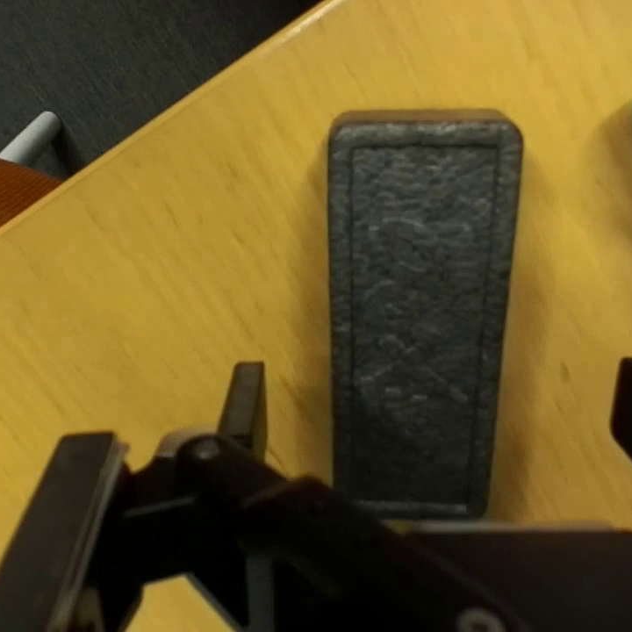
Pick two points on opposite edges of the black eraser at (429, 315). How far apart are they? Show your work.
Real size ≈ 5.1 cm
Endpoints: (330, 315), (505, 315)
Size in the image = 505 - 330 = 175 px
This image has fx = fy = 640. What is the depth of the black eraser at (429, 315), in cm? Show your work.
Depth = focal length · real size / size in the image = 640 · 5.1 / 175 = 18.7 cm
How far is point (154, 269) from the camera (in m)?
0.215
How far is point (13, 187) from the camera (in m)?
0.497
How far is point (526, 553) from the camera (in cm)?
9.0
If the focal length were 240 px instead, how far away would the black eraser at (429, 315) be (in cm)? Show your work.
Depth = focal length · real size / size in the image = 240 · 5.1 / 175 = 7.0 cm
